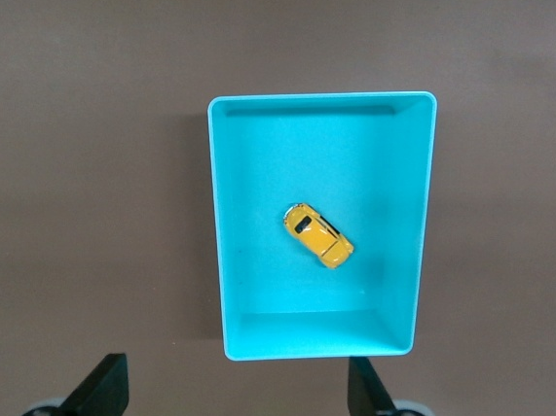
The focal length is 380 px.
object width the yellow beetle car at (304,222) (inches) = 1.7
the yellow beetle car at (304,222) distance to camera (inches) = 19.6
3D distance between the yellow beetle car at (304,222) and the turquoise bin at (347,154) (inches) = 4.3
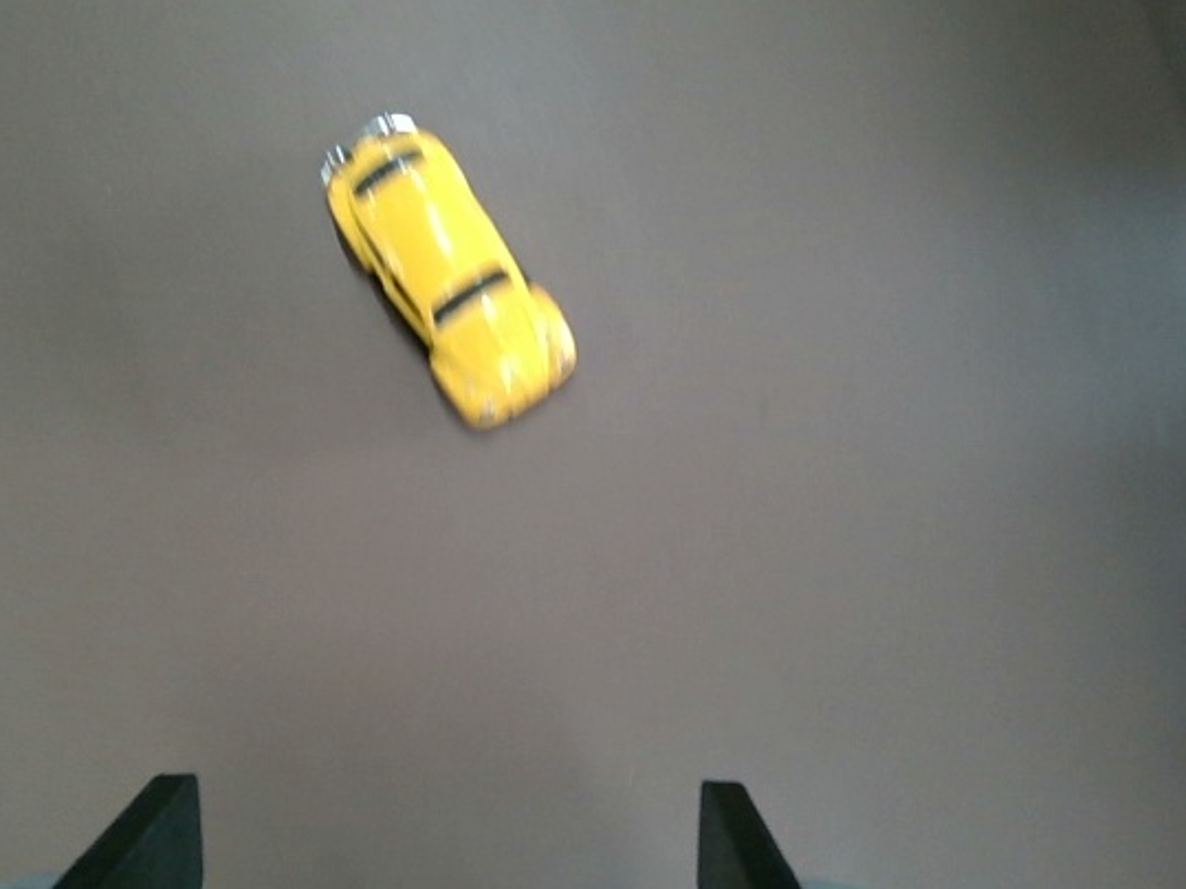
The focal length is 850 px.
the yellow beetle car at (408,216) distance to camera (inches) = 11.1
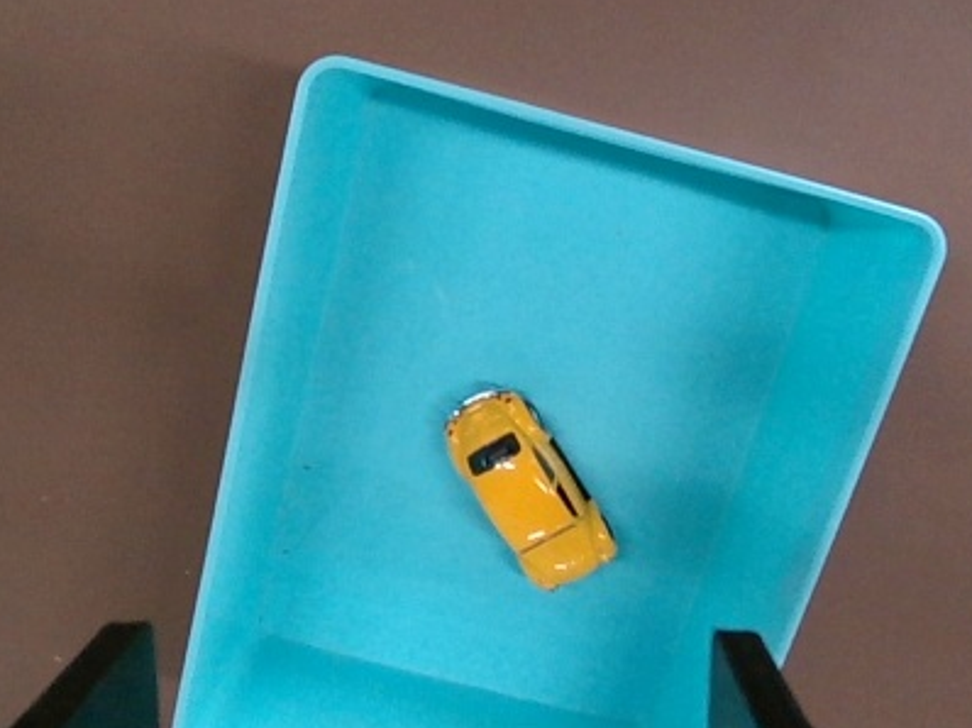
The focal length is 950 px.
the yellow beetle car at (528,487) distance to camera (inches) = 17.3
